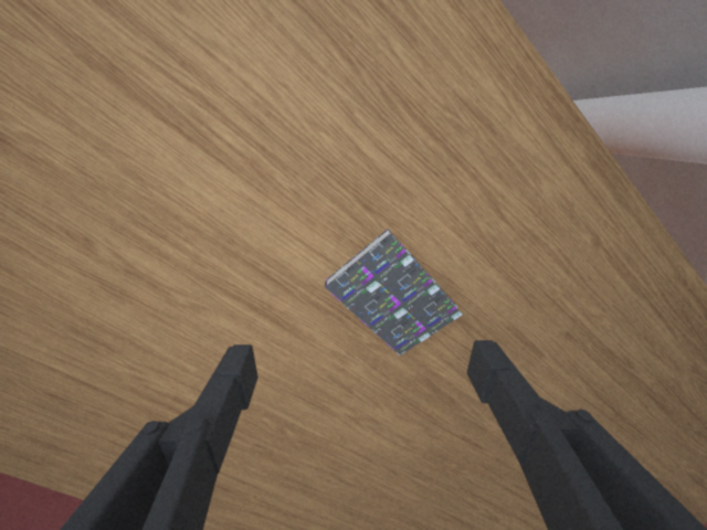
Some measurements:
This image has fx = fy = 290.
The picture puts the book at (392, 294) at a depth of 41 cm.
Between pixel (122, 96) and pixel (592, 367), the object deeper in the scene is pixel (592, 367).
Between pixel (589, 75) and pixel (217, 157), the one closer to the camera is pixel (217, 157).
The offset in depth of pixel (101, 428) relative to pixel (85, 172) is 20 cm.
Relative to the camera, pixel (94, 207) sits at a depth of 37 cm.
